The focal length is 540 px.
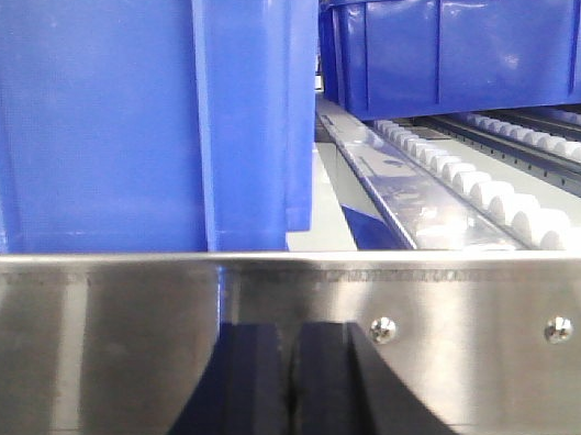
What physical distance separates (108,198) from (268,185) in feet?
0.201

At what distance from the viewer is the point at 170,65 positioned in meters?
0.191

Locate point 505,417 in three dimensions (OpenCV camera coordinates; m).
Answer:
(0.079, 0.074, 0.204)

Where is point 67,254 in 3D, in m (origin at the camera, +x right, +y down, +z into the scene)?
(-0.079, 0.013, 0.194)

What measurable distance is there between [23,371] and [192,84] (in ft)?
0.390

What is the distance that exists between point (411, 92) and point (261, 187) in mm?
611

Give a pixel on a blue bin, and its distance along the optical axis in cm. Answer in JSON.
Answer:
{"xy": [100, 109], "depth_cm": 19.5}

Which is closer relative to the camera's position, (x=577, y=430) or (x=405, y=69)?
(x=577, y=430)

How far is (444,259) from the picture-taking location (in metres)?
0.193

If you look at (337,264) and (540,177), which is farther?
(540,177)

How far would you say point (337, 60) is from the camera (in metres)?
0.793

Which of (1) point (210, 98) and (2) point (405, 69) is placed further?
(2) point (405, 69)

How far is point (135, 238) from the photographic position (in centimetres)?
21.2

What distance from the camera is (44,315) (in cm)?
19.3

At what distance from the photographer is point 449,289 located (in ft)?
0.638

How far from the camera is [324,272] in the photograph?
19.4cm

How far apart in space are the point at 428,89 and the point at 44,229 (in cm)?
66.2

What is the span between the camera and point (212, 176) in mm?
202
